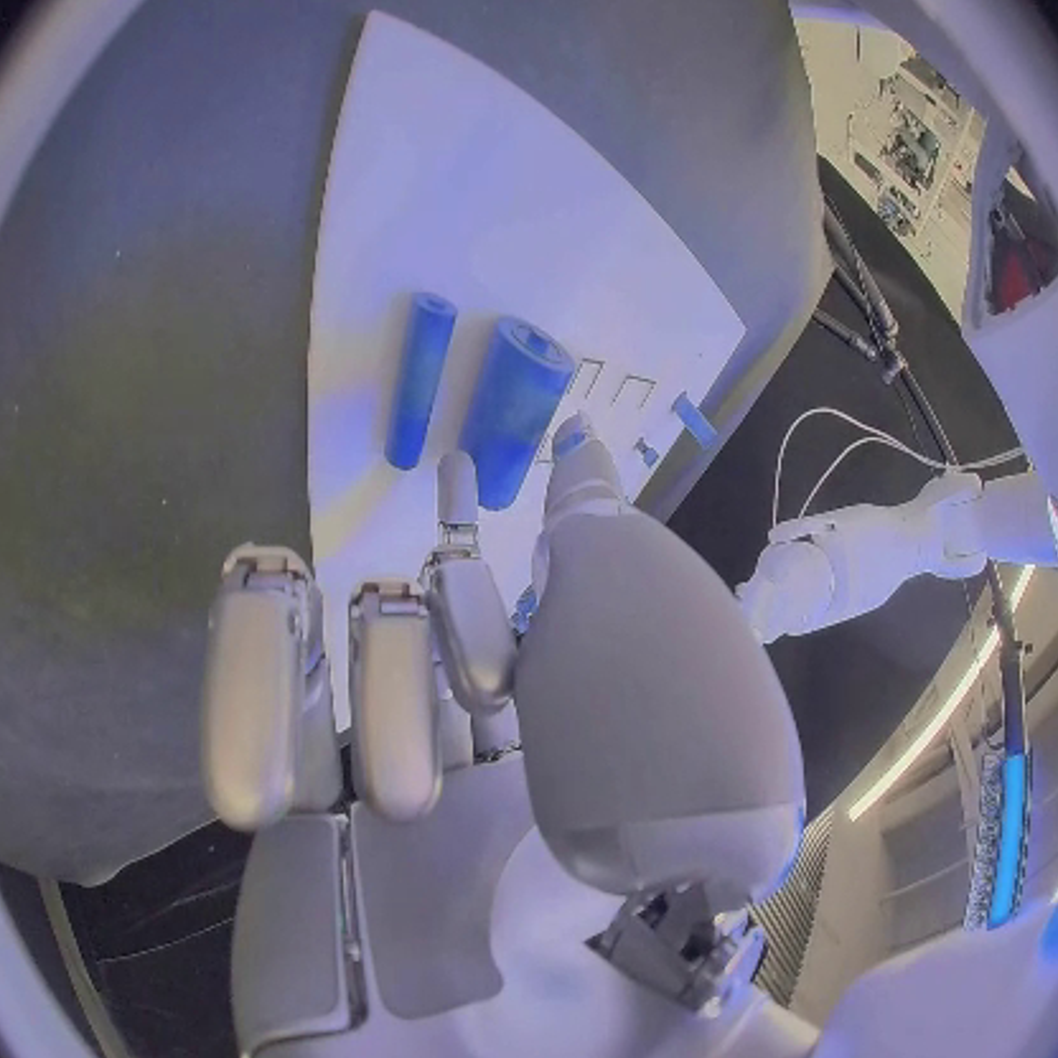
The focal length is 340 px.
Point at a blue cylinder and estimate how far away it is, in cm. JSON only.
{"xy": [525, 377], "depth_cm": 11.3}
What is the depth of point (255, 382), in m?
0.079
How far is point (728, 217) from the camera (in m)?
0.151
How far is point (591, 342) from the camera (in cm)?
15.9
